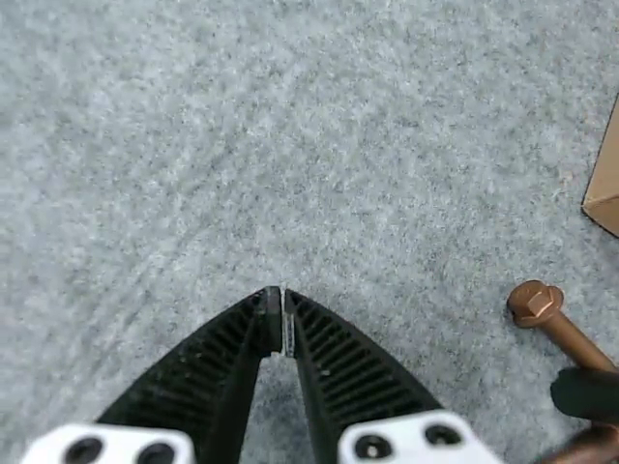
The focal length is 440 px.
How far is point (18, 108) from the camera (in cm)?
15.9
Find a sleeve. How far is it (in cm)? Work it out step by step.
Position in the image: (585, 391)
Edges: (582, 417), (589, 369)
Span in pixels = sqrt((589 - 582)^2 + (417 - 369)^2) = 49 px
Actual span: about 1.6 cm
Distance = focal length * actual span / span in pixels = 440 * 1.6 / 49 = 14.4 cm
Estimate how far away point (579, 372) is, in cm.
15.4
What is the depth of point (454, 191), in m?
0.176
